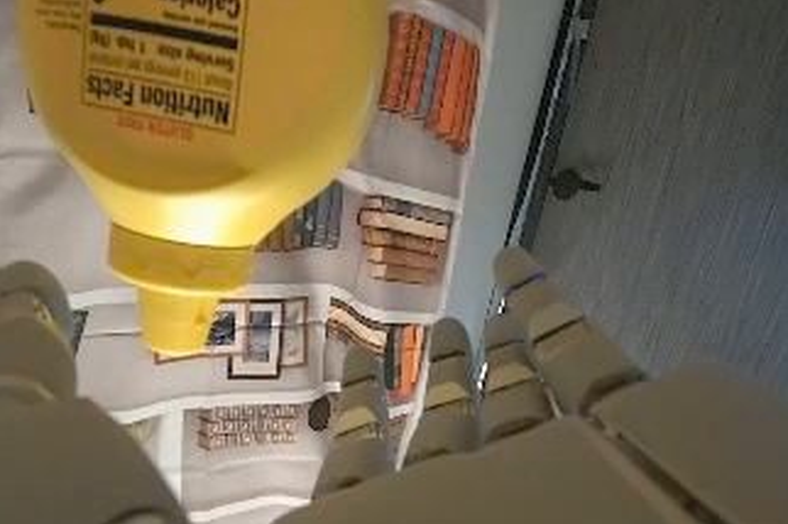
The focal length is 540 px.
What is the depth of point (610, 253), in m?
1.556
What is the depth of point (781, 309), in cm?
121.2
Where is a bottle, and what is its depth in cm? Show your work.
Pixel: (206, 50)
Opposite edges: (42, 113), (370, 113)
Apparent span = 370 - 42 = 328 px
Physical span ≈ 7.9 cm
Distance = focal length · physical span / apparent span = 540 · 7.9 / 328 = 13.0 cm
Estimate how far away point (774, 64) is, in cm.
121.5
